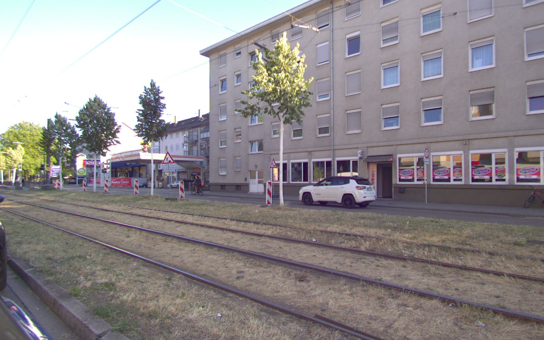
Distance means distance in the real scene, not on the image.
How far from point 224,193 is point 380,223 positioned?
2314 cm

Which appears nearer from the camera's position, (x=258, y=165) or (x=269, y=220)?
(x=269, y=220)

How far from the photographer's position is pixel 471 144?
17.1m

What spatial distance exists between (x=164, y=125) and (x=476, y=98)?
61.1ft

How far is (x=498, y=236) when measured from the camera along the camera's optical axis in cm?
690

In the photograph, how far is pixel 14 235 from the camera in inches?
281

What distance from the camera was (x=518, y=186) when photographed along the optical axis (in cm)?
1567

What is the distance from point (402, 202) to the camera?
1888 cm

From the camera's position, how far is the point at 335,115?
22688 millimetres

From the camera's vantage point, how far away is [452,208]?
50.6 ft

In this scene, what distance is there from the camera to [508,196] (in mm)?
15947

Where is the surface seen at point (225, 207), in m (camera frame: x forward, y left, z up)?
(14.48, 2.18, -1.74)

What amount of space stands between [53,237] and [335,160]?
1843 centimetres

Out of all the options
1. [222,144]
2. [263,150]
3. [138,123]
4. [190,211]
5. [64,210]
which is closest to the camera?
[190,211]

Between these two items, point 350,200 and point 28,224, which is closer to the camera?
point 28,224

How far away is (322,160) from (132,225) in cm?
1629

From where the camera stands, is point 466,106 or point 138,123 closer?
point 466,106

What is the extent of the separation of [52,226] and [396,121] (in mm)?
18820

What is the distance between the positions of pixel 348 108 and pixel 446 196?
8558 mm

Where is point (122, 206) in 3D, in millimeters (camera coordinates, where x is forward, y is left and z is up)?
(16974, 8234, -1921)

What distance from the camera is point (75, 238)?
731cm

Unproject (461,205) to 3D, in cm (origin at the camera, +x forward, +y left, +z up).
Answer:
(1712, -1064, -191)

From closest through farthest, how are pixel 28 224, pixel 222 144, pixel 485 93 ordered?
1. pixel 28 224
2. pixel 485 93
3. pixel 222 144
